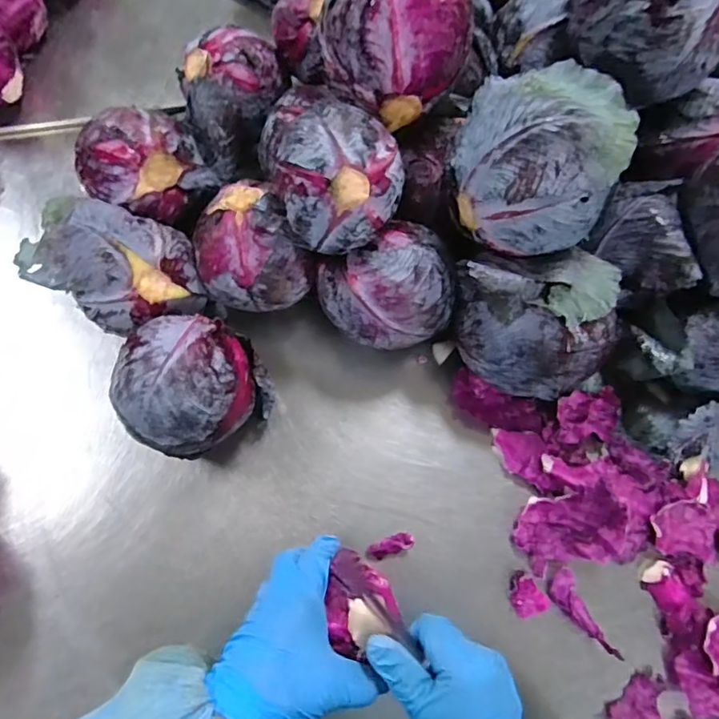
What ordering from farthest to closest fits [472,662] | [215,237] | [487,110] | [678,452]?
[678,452], [215,237], [487,110], [472,662]

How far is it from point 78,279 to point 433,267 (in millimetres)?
307

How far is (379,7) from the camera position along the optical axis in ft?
1.323

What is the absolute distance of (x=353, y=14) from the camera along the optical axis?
0.409 metres

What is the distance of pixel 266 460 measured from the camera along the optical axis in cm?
52.8

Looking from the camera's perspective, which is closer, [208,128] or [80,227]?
[80,227]

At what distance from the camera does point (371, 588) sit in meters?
0.403

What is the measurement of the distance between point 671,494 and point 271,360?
0.413 m

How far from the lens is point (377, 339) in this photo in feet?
1.590

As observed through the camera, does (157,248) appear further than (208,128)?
No

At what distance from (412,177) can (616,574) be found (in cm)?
41.6

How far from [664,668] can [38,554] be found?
1.897 ft

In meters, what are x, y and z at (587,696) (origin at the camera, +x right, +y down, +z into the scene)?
(0.197, 0.293, 0.464)

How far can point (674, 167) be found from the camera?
1.656 feet

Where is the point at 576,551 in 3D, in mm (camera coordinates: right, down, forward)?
(198, 175, 489)

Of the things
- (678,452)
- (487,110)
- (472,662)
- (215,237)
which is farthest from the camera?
(678,452)

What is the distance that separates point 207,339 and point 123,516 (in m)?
0.206

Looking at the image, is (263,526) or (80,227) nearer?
(80,227)

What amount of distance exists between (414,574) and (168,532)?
235 mm

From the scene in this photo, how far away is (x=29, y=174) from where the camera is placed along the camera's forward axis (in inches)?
24.05

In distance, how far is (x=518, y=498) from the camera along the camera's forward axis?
1.705ft

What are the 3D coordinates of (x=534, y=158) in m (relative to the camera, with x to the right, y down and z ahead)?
(0.127, -0.145, 0.389)

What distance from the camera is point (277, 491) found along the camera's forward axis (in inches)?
20.47
